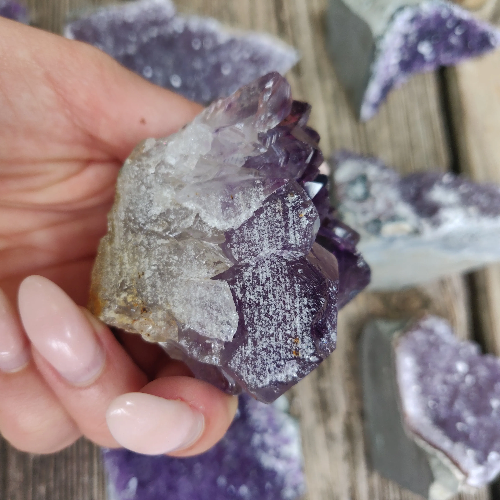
Question: How far does the amethyst geode free form at pixel (x=227, y=245) lie from the point of view of this shot in mm?
Answer: 153

Question: Find the true width of the amethyst geode free form at pixel (x=227, y=245). Measure in mm.
Answer: 65

